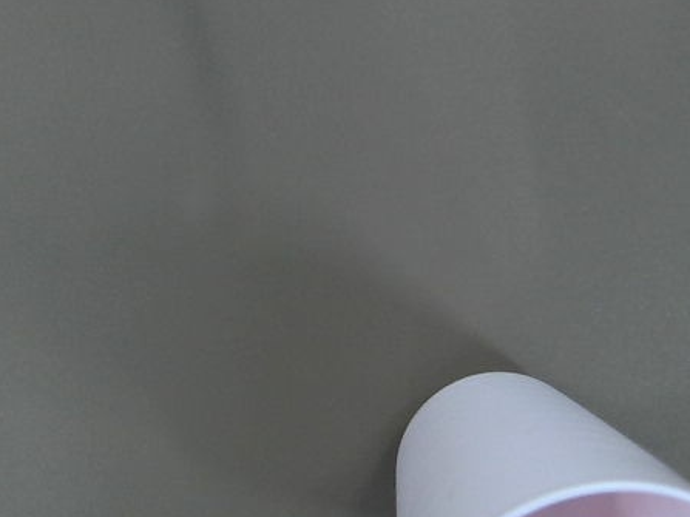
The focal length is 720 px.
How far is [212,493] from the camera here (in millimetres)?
218

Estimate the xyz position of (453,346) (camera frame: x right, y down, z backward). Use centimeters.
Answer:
(3.2, 2.6, -21.5)

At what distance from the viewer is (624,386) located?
220mm

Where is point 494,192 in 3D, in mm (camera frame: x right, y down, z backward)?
(44, -19, -209)

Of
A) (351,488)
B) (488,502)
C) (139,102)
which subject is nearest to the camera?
(488,502)

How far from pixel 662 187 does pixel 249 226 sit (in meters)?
0.123

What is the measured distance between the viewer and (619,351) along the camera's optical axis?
0.716ft

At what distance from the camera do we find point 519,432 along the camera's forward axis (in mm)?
174

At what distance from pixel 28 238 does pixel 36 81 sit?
44mm

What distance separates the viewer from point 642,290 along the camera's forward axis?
8.50 inches

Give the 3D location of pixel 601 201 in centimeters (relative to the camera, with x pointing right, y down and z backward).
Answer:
(7.6, -1.7, -21.1)

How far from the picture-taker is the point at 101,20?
0.196 meters

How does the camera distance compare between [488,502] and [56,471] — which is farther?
[56,471]

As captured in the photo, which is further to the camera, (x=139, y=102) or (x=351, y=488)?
(x=351, y=488)

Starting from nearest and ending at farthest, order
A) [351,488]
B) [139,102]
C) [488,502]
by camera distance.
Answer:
[488,502] < [139,102] < [351,488]

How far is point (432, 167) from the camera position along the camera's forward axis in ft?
0.679

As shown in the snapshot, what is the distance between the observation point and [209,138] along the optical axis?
0.202 m

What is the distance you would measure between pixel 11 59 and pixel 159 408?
107 mm

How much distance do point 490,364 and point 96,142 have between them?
13.1 cm

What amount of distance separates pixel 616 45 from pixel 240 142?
112mm

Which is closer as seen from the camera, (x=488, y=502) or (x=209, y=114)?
(x=488, y=502)

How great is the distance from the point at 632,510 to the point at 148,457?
0.453ft

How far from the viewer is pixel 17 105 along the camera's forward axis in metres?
0.198
